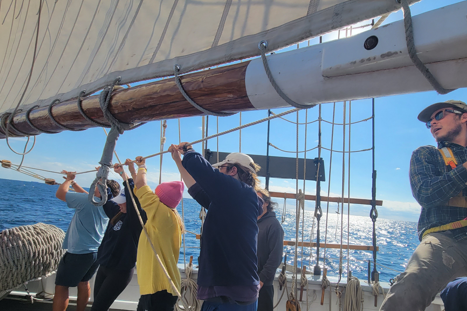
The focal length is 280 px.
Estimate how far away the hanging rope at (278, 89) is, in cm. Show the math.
Opposite edges: (259, 43), (308, 108)
Actual size ≈ 27.4 cm
Size in pixels = √((308 - 259)² + (108 - 43)²) = 81 px
Depth = focal length · actual size / size in pixels = 280 · 27.4 / 81 = 94.7 cm
